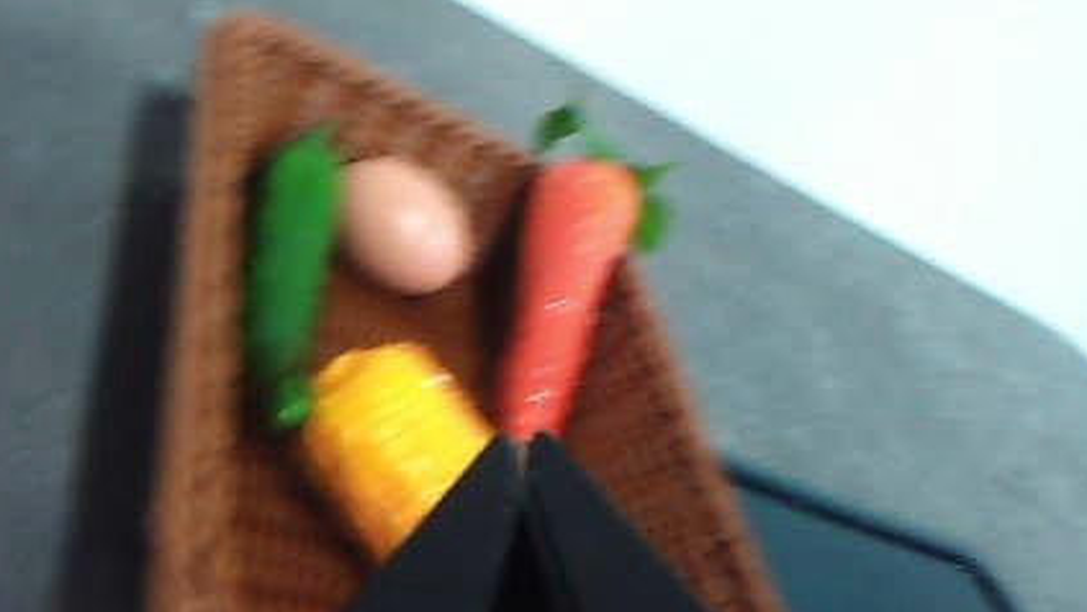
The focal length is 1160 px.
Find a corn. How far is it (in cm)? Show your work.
Location: (384, 441)
Opposite edges: (321, 495), (446, 370)
Size in the image = √((446 − 321)² + (495 − 370)²) = 177 px
Physical size ≈ 5.1 cm
Distance from the camera = focal length × physical size / size in the image = 1160 × 5.1 / 177 = 33.4 cm
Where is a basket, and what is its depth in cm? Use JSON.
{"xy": [209, 415], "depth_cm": 26.8}
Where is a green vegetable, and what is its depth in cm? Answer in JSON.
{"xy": [291, 261], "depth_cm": 39.0}
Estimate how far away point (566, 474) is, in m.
0.11
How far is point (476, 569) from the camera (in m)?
0.09
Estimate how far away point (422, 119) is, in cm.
49.5
